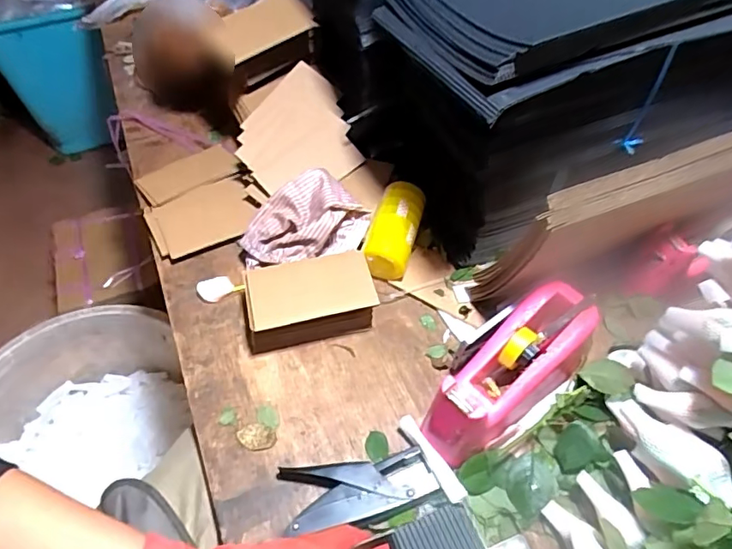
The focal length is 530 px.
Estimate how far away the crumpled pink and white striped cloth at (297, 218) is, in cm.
66.7
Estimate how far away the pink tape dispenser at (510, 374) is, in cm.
53.0
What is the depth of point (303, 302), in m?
0.591
